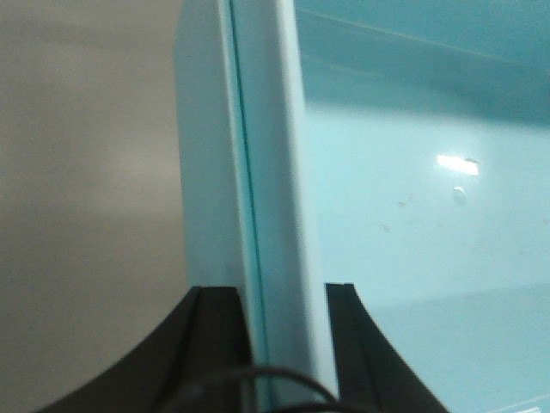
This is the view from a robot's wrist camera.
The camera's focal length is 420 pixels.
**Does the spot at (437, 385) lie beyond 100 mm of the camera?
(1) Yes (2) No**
(1)

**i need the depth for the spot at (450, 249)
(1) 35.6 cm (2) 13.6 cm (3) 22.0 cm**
(3)

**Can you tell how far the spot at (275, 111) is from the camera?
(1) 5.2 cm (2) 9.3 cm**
(2)

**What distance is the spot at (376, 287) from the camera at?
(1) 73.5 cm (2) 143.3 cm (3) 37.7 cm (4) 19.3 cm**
(4)

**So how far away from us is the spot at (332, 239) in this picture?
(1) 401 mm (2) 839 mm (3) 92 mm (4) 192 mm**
(4)

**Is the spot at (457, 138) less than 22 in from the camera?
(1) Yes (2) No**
(1)

